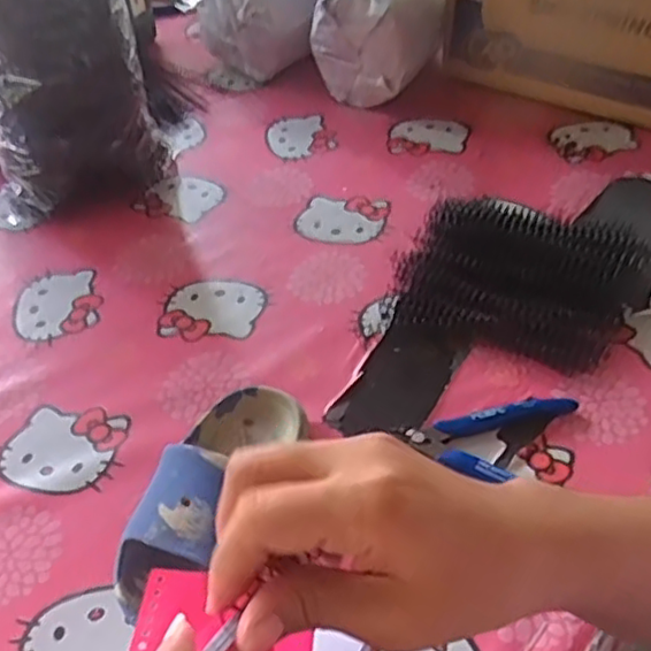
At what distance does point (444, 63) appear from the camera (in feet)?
2.845

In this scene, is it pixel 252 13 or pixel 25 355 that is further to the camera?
pixel 252 13

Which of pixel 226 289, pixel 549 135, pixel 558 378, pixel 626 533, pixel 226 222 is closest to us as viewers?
pixel 626 533

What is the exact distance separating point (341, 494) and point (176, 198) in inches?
20.99

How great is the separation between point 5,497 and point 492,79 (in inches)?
25.22

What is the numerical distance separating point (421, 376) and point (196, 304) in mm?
195

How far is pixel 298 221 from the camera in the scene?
0.676 meters

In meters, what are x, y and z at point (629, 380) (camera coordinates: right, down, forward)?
(0.212, 0.038, 0.521)

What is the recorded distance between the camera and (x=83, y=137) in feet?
2.175

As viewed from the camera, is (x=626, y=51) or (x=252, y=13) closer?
(x=626, y=51)

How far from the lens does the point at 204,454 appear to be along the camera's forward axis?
41.4 cm

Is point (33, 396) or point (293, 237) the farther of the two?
point (293, 237)

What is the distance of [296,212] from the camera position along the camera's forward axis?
0.691m

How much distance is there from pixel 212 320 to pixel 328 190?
0.203 m

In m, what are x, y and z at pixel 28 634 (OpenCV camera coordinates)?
(-0.168, 0.175, 0.404)

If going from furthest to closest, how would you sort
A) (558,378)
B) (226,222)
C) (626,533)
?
(226,222)
(558,378)
(626,533)

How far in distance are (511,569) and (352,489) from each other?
2.55 inches

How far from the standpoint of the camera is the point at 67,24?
1.932ft

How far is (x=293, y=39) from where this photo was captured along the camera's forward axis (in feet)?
2.752

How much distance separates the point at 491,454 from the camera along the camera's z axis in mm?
484

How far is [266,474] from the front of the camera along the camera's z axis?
9.58 inches

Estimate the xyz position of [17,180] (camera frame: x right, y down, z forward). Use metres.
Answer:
(-0.279, -0.132, 0.668)

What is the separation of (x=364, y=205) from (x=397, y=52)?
18.7cm
